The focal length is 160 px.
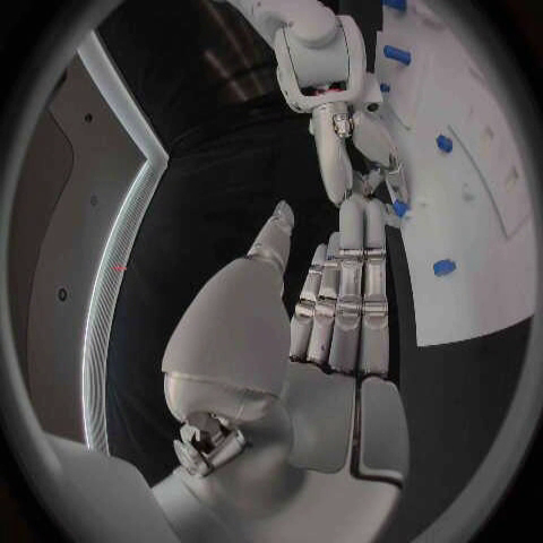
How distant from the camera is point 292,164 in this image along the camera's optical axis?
0.84 meters

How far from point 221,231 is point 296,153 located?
617mm

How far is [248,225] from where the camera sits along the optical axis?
0.76 meters

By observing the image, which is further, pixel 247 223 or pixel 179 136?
pixel 179 136

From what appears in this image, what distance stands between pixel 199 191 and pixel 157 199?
1.693 ft

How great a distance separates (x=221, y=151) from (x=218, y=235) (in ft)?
2.32

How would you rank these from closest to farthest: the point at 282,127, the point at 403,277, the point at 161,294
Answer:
1. the point at 403,277
2. the point at 161,294
3. the point at 282,127

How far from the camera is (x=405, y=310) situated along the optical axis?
0.679ft

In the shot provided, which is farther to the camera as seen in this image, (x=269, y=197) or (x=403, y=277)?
(x=269, y=197)

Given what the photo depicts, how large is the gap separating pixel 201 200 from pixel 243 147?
0.46 meters

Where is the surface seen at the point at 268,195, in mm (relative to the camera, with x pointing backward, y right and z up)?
(-799, -36, 344)

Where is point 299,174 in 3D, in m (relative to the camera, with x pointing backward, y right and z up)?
(-0.803, 0.136, 0.452)

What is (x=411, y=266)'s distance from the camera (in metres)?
0.19

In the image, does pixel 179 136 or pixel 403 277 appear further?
pixel 179 136

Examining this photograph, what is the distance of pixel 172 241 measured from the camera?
84.6cm

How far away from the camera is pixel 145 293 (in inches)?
29.88

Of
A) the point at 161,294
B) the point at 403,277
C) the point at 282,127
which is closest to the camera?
the point at 403,277

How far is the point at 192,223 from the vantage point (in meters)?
0.86

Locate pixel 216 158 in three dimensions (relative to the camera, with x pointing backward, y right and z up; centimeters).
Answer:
(-103.2, -46.4, 72.5)

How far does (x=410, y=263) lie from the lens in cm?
19.1

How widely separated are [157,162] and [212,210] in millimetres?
918

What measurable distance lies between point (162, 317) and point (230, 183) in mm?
760

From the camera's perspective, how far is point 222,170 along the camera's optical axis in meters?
0.96
